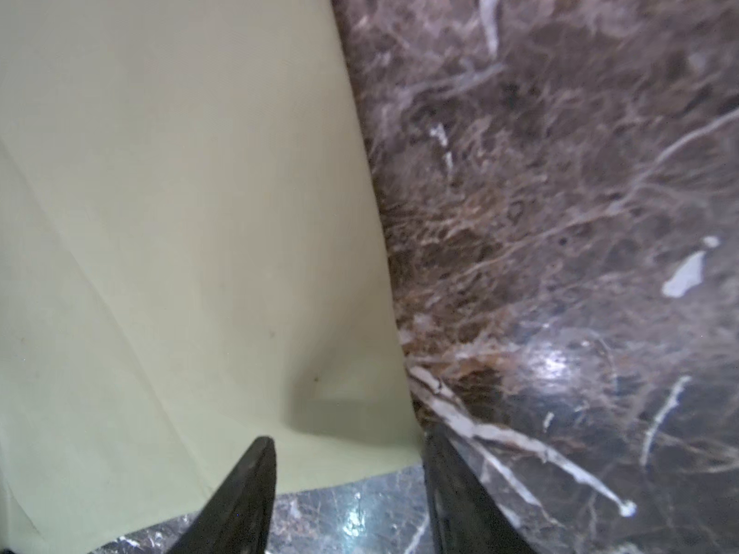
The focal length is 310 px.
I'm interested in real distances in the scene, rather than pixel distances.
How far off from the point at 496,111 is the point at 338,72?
42 millimetres

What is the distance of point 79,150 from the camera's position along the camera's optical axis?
94mm

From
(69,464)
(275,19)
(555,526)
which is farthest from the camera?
(69,464)

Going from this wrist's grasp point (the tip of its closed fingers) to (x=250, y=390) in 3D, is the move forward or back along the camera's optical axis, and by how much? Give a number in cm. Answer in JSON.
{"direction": "forward", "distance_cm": 1.8}

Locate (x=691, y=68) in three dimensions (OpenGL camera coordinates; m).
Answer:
(0.068, 0.042, -0.070)

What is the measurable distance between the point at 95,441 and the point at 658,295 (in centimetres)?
21.2

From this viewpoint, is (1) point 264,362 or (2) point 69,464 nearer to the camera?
(1) point 264,362

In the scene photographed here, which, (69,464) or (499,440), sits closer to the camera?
(499,440)

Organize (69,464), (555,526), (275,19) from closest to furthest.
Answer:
(275,19)
(555,526)
(69,464)

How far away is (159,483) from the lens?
136 mm

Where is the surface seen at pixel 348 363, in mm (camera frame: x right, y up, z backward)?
(-7, -27, -102)

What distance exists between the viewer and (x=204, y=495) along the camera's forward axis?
0.444 ft

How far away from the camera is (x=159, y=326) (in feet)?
0.353

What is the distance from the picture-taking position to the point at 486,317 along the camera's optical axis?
9.2 cm

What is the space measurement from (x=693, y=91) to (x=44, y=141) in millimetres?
178

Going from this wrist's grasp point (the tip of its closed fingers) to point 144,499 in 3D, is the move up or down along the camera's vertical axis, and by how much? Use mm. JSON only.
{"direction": "down", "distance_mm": 50}

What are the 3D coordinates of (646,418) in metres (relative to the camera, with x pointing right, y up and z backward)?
(0.075, -0.036, -0.090)

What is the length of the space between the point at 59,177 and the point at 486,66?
135 millimetres

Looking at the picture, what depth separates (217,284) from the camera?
10.1 cm

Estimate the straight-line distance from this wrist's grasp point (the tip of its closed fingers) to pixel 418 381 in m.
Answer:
0.030

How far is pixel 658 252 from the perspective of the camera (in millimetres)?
79

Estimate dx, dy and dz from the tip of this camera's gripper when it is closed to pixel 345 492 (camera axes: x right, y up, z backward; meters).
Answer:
(-0.003, -0.029, -0.026)

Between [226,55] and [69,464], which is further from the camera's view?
[69,464]

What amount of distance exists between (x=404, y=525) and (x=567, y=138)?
0.428 ft

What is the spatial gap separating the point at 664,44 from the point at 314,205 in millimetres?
86

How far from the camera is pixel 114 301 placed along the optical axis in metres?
0.107

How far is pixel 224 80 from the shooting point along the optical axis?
0.084 metres
